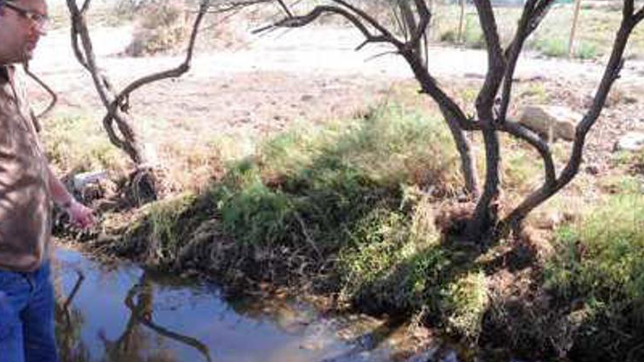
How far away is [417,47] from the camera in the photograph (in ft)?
15.1

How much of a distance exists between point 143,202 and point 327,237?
6.20 feet

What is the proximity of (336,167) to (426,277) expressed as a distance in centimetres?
137

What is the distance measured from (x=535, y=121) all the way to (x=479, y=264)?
2359 millimetres

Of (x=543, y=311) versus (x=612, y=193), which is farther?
(x=612, y=193)

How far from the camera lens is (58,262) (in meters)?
5.70

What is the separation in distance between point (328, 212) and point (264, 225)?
1.62 feet

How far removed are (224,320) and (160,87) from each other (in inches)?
225

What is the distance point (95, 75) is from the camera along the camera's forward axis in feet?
20.7

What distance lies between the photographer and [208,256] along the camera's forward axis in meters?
5.49

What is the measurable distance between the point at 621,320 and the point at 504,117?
1.33 metres

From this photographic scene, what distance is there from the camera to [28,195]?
229 centimetres

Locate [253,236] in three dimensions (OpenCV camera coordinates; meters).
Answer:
(-0.52, 0.42, 5.33)

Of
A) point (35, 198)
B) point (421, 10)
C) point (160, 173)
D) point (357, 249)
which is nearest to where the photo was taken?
point (35, 198)

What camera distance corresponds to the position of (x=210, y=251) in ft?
18.0

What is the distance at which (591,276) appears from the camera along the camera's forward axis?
4.16 metres

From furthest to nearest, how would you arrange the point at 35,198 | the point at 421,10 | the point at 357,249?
the point at 357,249 > the point at 421,10 > the point at 35,198

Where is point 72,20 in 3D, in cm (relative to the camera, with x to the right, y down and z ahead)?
(-214, -138, 595)

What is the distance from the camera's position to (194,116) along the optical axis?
26.4 ft

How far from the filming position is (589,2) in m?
20.1

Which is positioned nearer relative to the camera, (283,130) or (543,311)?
(543,311)

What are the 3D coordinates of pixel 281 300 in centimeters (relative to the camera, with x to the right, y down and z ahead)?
(-29, 85, 499)
